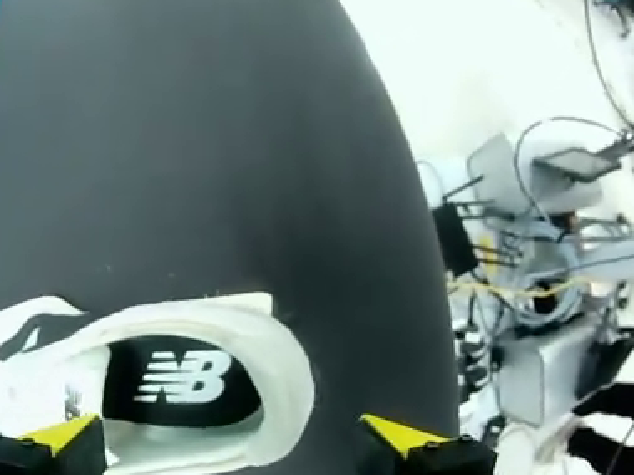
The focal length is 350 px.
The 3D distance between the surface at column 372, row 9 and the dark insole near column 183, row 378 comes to 153.1 centimetres.
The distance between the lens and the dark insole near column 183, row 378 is 16.9 centimetres.
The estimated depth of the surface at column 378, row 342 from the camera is 23.4 centimetres.
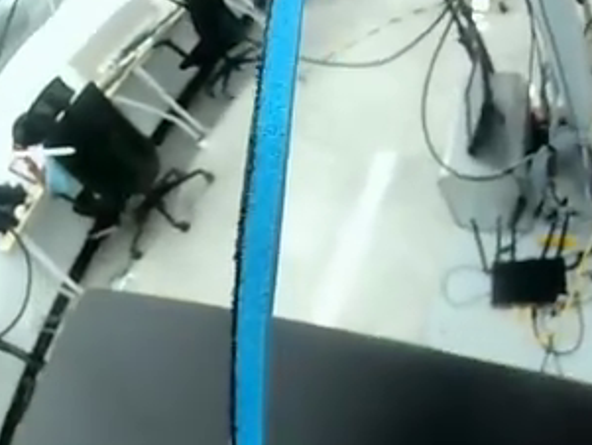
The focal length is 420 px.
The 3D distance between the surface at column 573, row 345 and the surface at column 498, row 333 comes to 19.6 centimetres.
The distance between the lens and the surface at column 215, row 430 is 36.2 centimetres.
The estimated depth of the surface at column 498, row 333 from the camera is 89.9 centimetres.
